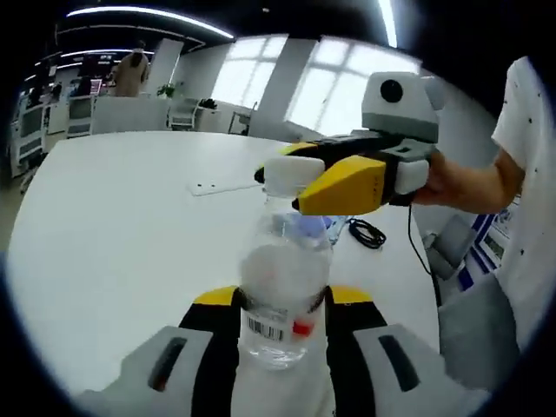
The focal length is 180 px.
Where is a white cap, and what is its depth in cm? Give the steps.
Location: (288, 174)
Edges: (264, 175), (319, 175)
Span in the image = 319 − 264 = 55 px
Physical span ≈ 2.7 cm
Depth = focal length × physical span / span in the image = 180 × 2.7 / 55 = 8.8 cm
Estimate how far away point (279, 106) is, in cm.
274.8
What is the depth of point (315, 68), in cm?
230.0
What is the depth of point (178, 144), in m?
0.579
